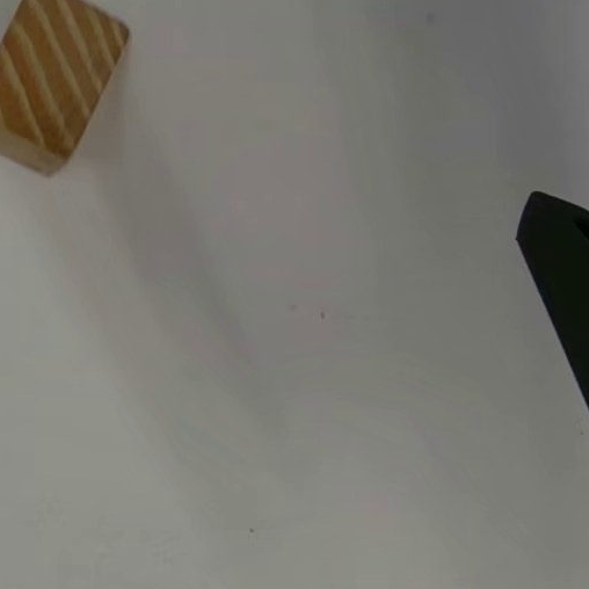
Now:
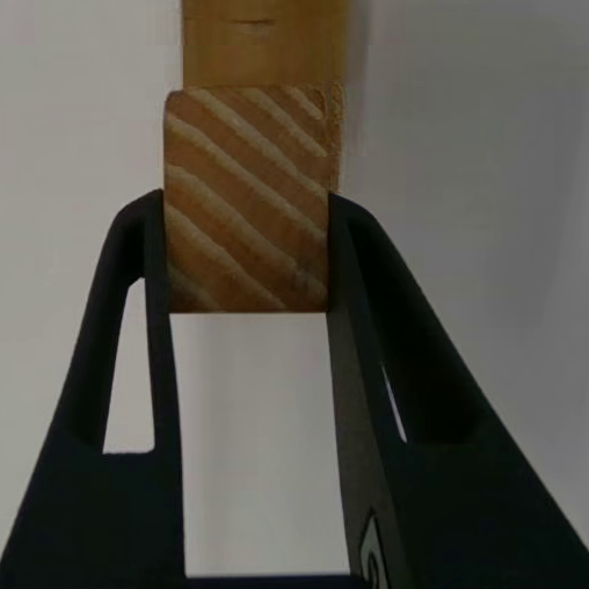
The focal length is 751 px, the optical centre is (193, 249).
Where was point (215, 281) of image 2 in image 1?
moved
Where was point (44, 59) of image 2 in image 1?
out of view
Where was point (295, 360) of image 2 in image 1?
out of view
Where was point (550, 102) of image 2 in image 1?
out of view
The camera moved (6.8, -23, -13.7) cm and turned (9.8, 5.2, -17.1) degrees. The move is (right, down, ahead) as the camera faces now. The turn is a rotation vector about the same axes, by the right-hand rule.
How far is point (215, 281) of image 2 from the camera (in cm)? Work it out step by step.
In image 1: it moved, so can't triangulate
Estimated depth ≈ 12.1 cm
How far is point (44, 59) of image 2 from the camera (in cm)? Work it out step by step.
In image 1: out of view, so can't triangulate
Estimated depth ≈ 18.5 cm
